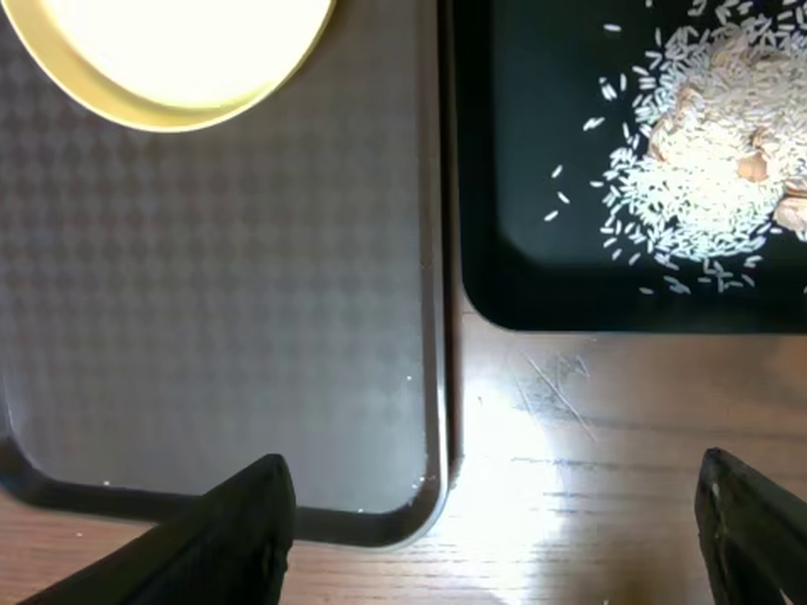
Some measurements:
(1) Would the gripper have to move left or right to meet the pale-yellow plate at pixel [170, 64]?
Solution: left
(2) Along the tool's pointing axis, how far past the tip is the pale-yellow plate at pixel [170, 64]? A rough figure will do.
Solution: 9in
